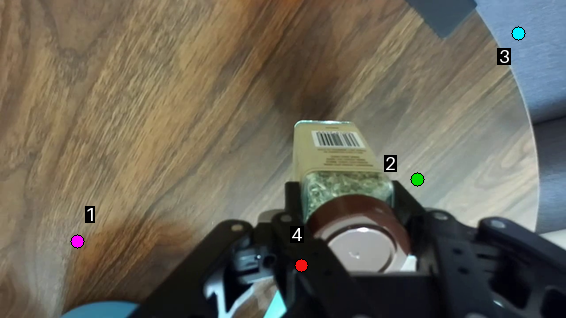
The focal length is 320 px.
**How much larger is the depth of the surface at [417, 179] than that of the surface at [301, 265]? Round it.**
18 cm

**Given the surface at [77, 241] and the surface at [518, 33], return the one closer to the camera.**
the surface at [77, 241]

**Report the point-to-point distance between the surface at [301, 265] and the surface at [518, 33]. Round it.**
104 cm

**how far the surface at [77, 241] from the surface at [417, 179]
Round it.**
29 cm

